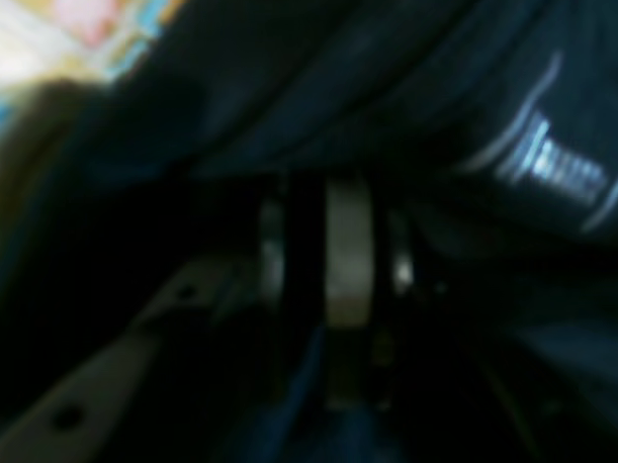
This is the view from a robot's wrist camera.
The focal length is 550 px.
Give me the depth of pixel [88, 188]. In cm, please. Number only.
11.1

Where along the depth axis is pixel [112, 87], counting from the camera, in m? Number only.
0.115

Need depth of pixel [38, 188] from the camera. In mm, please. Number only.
114

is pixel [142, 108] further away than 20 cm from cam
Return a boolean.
false

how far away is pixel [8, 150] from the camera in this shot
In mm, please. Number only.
113

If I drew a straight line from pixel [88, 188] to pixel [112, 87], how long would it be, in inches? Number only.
0.8

